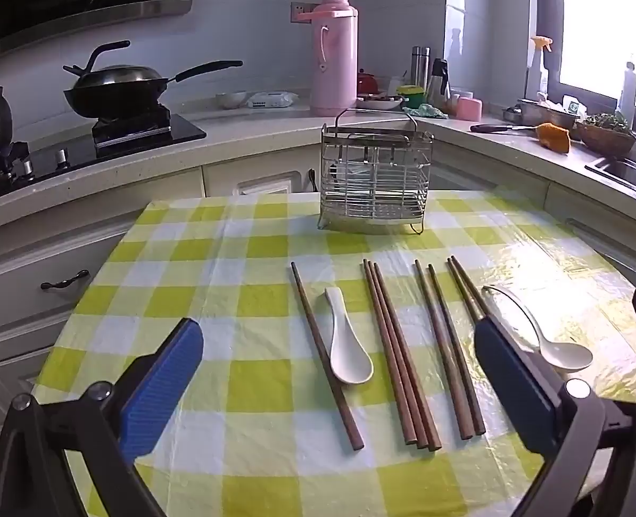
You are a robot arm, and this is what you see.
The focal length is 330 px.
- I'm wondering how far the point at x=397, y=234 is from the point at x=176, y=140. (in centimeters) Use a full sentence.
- The segment joining the point at x=176, y=140 and the point at x=397, y=234 has a length of 49.5 centimeters.
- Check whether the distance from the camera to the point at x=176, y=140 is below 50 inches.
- Yes.
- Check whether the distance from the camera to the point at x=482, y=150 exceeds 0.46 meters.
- Yes.
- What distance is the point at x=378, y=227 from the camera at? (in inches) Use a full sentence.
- In this image, the depth of the point at x=378, y=227 is roughly 20.1 inches.
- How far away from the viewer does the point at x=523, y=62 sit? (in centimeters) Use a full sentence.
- The z-distance from the camera to the point at x=523, y=62 is 93.3 centimeters.
